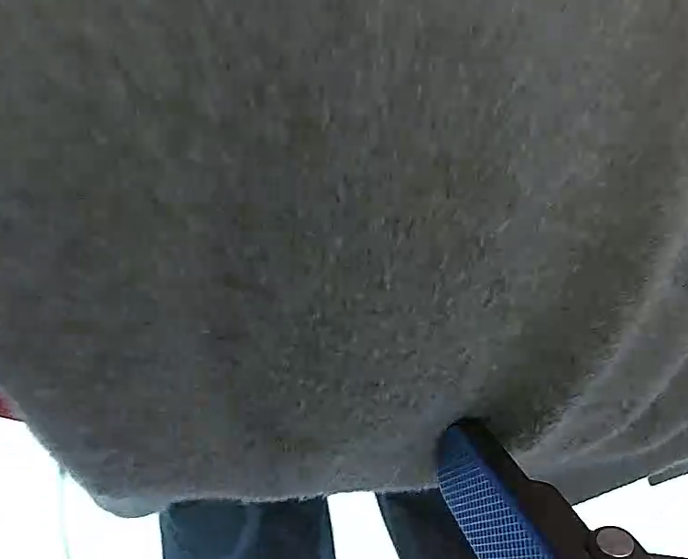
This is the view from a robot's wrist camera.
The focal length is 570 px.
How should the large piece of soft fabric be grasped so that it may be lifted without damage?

Pinch a fold gently, without yanking.

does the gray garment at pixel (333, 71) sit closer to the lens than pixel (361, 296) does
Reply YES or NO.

YES.

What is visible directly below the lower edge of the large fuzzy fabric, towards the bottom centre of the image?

Two dark trouser legs

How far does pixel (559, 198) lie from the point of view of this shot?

8.1 cm.

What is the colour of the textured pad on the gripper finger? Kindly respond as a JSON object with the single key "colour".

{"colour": "blue"}

